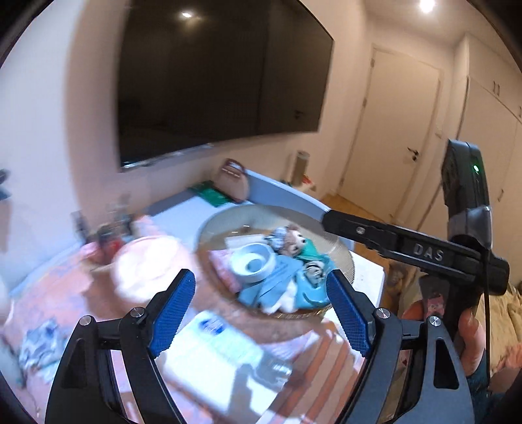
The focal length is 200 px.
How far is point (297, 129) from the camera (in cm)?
76.1
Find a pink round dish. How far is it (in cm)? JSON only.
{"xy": [147, 264], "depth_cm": 16.1}
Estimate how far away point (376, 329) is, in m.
0.062
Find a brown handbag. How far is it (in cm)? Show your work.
Pixel: (233, 182)
Endpoints: (226, 194), (244, 166)
Apparent size = √((244 - 226)² + (194 - 166)²) = 33 px
Actual size ≈ 9.5 cm
Distance = focal length × actual size / apparent size = 200 × 9.5 / 33 = 57.6 cm
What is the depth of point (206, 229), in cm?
33.7
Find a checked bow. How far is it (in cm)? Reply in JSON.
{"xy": [278, 238], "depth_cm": 36.1}
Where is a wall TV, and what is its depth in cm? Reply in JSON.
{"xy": [222, 81], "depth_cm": 36.6}
